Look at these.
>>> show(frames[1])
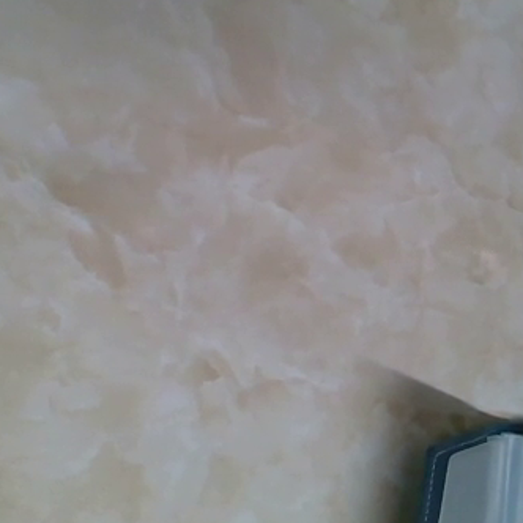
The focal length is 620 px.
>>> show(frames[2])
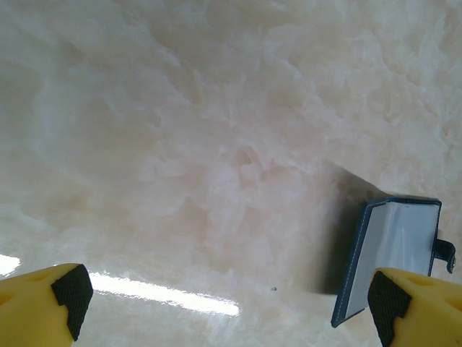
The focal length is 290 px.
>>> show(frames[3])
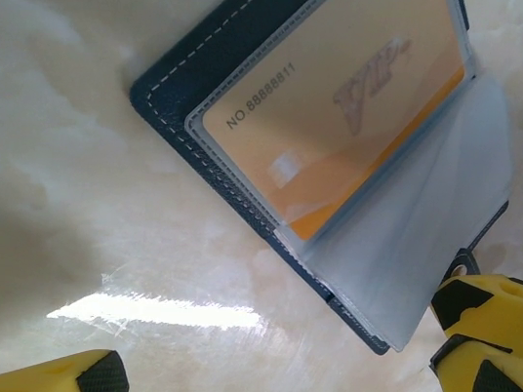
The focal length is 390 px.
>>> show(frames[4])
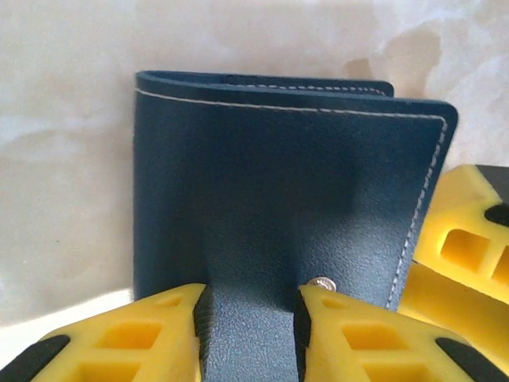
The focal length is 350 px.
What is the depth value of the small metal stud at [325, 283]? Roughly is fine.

9 cm

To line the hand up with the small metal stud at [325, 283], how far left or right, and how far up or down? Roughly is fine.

2 cm right, 1 cm up

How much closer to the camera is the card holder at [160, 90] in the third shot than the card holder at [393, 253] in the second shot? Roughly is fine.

17 cm

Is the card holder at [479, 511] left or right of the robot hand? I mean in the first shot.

right

